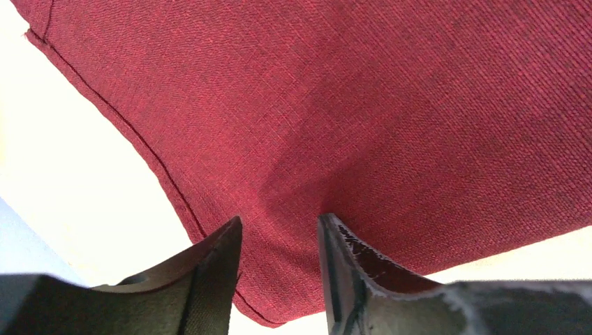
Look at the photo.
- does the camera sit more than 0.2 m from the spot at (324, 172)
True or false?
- false
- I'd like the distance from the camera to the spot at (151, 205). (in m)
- The depth is 0.213 m.
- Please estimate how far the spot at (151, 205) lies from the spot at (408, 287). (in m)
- Close to 0.195 m.
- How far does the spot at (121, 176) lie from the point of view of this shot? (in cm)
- The camera is 21.2 cm from the spot at (121, 176).
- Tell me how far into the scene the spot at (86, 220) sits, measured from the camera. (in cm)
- Roughly 26.7 cm.
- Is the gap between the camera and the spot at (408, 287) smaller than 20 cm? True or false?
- true
